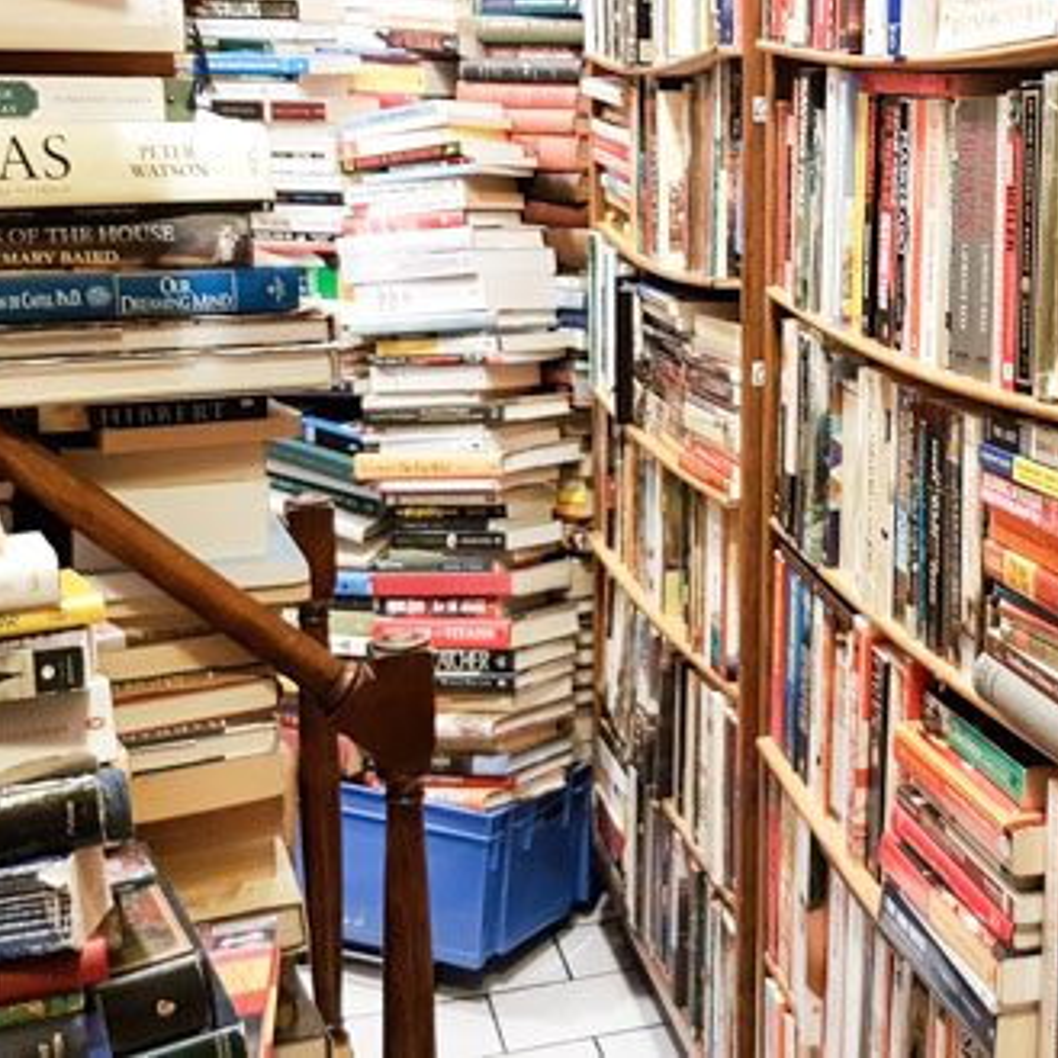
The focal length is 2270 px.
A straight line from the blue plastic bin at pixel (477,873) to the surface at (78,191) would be 1.54 m long.
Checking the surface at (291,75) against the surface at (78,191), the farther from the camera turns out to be the surface at (291,75).
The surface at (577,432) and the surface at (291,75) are 0.61 m apart.
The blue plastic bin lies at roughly 2.80 m from the camera.
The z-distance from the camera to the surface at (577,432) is 2.96 m.
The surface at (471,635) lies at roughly 2.85 m from the camera.
